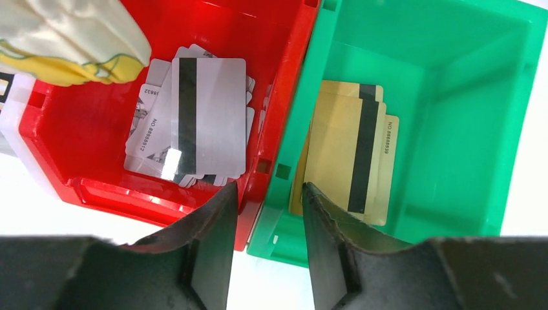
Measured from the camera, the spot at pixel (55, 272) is 1.2 inches away.
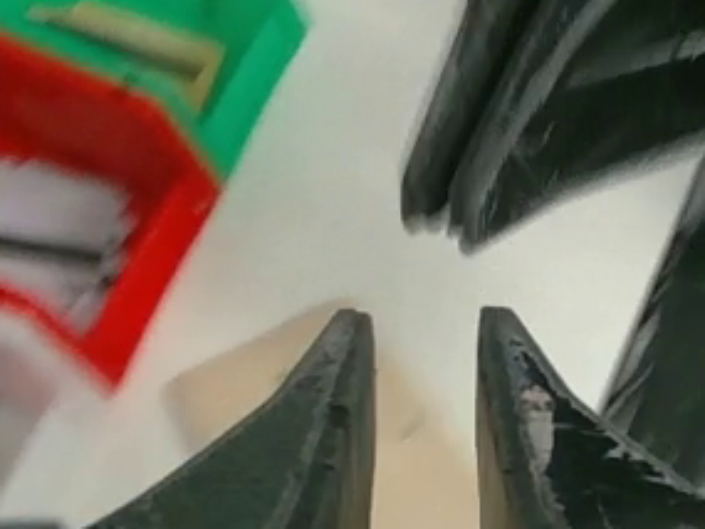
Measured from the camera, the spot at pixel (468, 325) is 22.8 inches away.
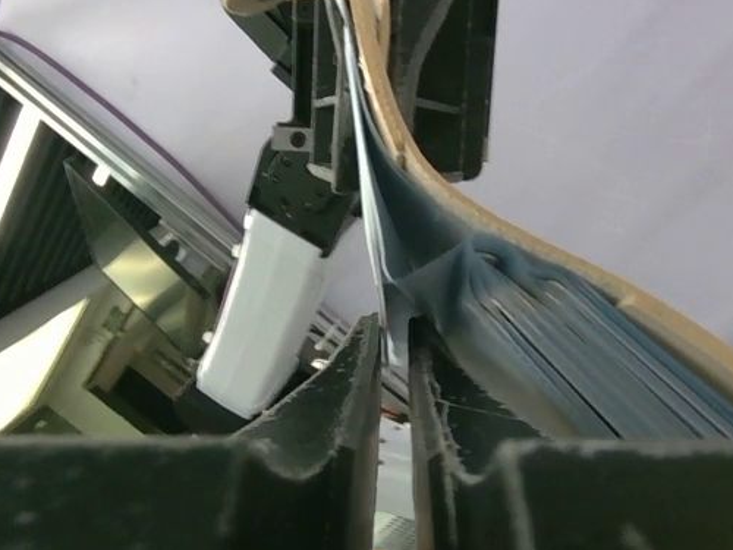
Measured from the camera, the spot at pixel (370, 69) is 5.6 inches away.
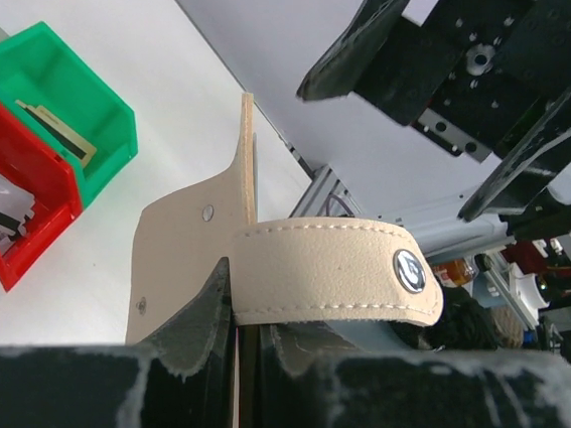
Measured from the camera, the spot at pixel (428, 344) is 36.2 inches away.
